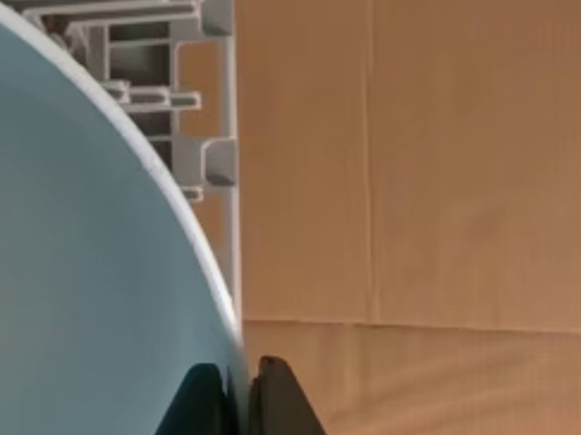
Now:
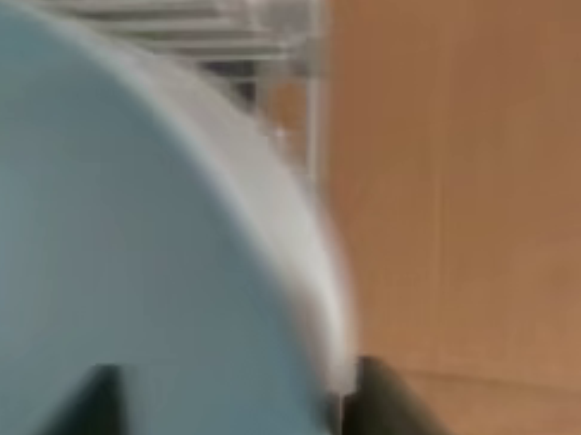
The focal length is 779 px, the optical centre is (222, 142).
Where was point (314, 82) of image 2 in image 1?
[231, 41]
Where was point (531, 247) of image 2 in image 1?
[455, 194]
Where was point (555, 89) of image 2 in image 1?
[471, 35]
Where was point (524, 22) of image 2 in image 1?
out of view
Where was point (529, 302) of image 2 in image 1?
[456, 249]
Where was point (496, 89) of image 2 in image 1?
[413, 38]
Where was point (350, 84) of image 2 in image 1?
[267, 41]
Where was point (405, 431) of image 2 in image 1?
on the gripper
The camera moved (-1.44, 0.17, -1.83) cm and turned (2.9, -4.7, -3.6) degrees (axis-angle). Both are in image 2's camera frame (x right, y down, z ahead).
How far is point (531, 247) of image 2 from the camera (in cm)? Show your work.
In image 1: (455, 194)
Lens distortion: small
Without the rotation = (455, 194) rotated by (-2.9, 4.7, 3.6) degrees = (523, 253)
Disparity in x = 523 - 531 = -8 px, too small to triangulate
Estimated depth ≈ 60.4 cm
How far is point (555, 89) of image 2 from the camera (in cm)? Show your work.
In image 1: (471, 35)
Lens distortion: small
Without the rotation = (471, 35) rotated by (-2.9, 4.7, 3.6) degrees = (547, 91)
Disparity in x = 547 - 555 = -8 px, too small to triangulate
Estimated depth ≈ 60.0 cm
